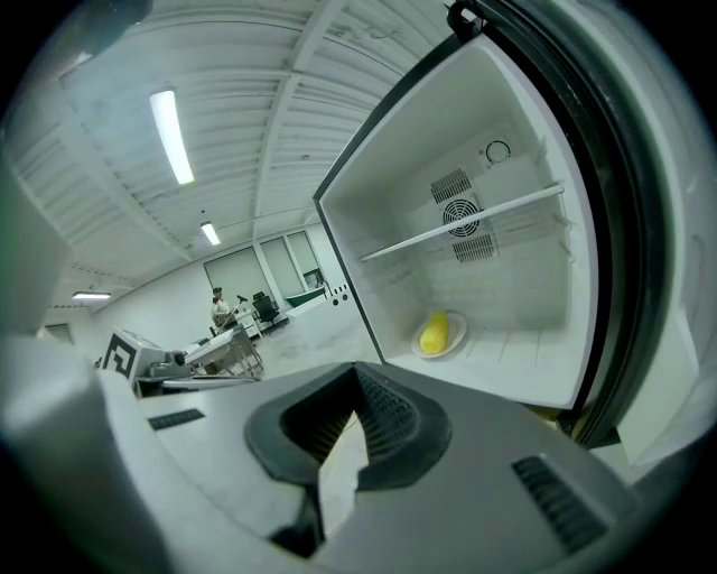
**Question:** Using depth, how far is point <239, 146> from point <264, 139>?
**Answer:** 0.354 m.

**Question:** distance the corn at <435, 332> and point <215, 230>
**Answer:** 4.744 m.

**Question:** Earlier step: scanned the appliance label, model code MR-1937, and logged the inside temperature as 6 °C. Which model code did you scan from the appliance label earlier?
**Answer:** MR-1937

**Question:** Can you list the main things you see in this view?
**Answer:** open fridge, shelf, yellow food item, plate, ceiling lights, person, office chair, gripper

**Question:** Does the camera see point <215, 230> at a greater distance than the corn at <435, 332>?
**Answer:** Yes.

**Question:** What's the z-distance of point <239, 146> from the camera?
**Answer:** 1.566 m.

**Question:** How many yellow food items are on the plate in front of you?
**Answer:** There is one yellow food item on the plate.

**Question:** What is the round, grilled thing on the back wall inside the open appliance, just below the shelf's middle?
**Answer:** a fan vent

